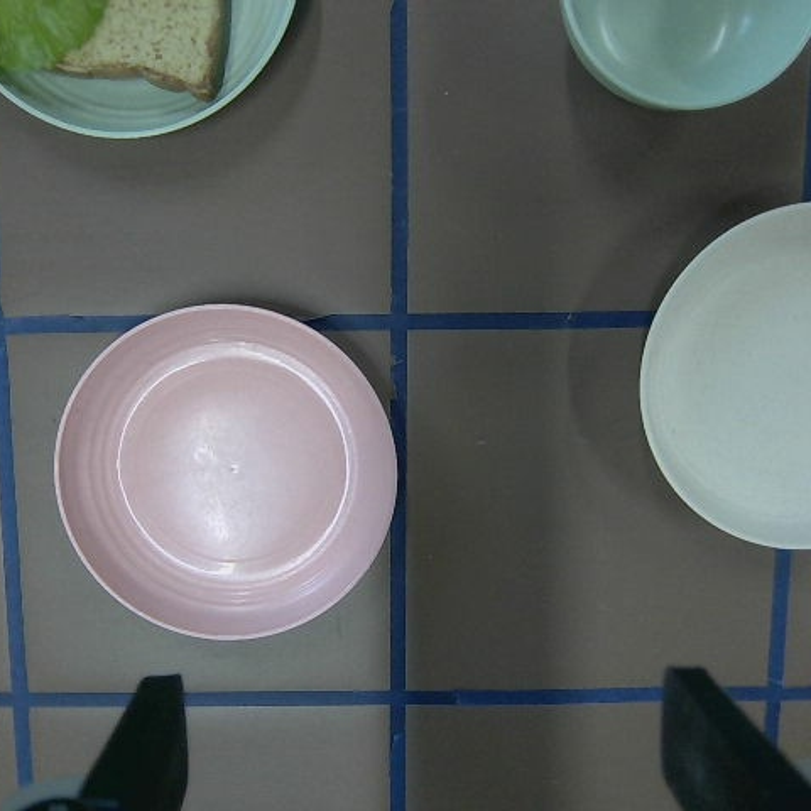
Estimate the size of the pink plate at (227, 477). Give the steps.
Physical span ≈ 20.3 cm
Opposite edges: (56, 471), (394, 471)
Span in pixels = 394 - 56 = 338 px
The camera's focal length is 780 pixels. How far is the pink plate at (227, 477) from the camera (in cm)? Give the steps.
Distance = focal length · physical span / span in pixels = 780 · 20.3 / 338 = 46.8 cm
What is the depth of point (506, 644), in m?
0.502
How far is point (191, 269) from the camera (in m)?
0.473
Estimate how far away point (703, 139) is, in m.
0.462
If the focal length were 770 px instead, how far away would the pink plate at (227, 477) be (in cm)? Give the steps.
Distance = focal length · physical span / span in pixels = 770 · 20.3 / 338 = 46.2 cm
